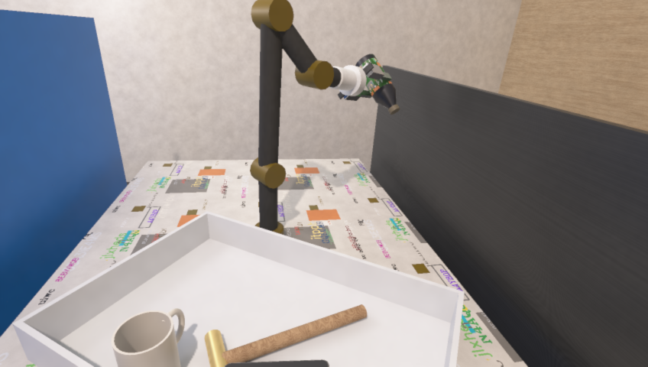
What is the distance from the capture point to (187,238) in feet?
2.54

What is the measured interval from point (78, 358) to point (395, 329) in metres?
0.49

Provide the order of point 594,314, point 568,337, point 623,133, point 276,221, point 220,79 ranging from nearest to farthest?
point 623,133
point 594,314
point 568,337
point 276,221
point 220,79

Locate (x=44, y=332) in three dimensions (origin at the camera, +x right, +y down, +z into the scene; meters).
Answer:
(-0.440, 0.235, 0.527)

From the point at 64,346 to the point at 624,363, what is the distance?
0.84 metres

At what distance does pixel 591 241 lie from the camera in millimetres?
512

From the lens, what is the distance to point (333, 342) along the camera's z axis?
579 millimetres

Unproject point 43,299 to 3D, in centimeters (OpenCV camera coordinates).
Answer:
(-53.1, 22.0, 63.6)

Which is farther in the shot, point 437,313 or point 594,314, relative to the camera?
point 437,313

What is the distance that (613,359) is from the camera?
19.05 inches

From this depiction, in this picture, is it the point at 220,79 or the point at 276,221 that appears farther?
the point at 220,79

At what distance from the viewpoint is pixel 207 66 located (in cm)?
235.9

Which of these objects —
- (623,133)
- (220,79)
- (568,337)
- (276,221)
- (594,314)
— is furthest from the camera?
(220,79)

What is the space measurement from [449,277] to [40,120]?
3.449 feet

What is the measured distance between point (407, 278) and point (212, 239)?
48.5 cm

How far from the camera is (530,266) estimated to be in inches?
24.73

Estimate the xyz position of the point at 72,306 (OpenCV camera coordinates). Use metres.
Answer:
(-0.420, 0.206, 0.560)

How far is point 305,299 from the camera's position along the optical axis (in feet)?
2.19

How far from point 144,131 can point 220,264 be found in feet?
6.55

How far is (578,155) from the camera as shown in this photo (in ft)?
1.74

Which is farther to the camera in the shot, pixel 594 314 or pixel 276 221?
pixel 276 221

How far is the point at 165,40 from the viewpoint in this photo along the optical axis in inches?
86.85

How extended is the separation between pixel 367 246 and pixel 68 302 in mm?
615
